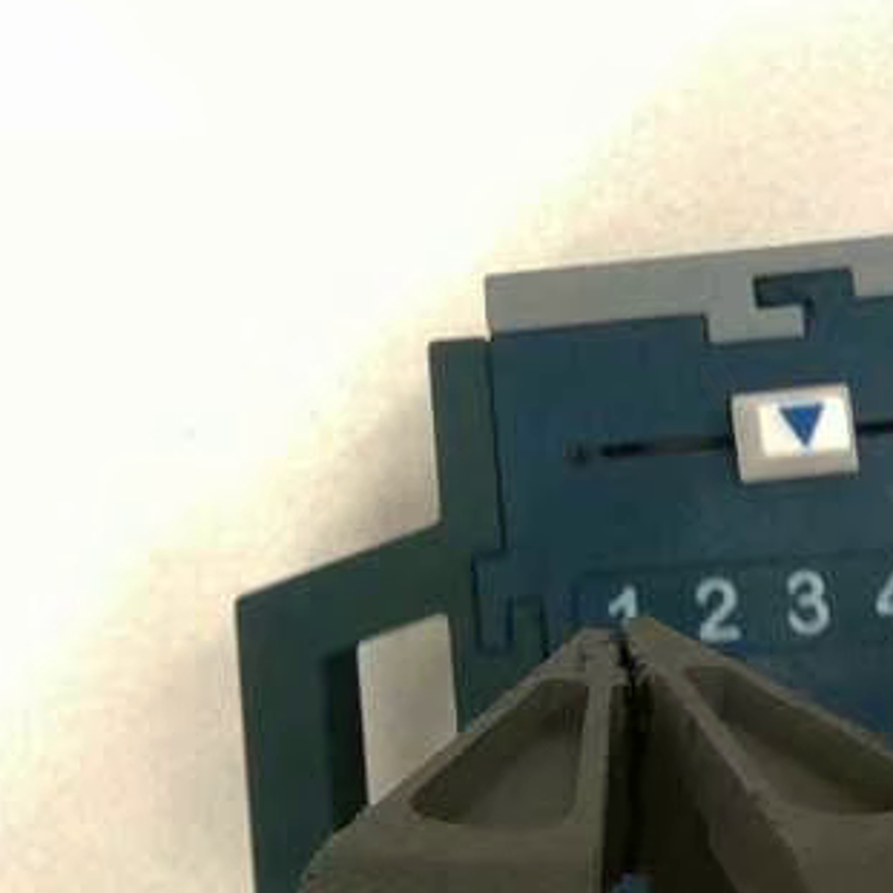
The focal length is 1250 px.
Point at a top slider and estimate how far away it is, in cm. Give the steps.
Pixel: (793, 429)
Edge pixels: (733, 439), (853, 428)
Size in the image = √((853 - 733)² + (439 - 428)²) = 121 px
Real size ≈ 1.9 cm
Depth = focal length × real size / size in the image = 1250 × 1.9 / 121 = 19.6 cm
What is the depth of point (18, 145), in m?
0.311
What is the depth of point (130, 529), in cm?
30.5
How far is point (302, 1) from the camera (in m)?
0.308
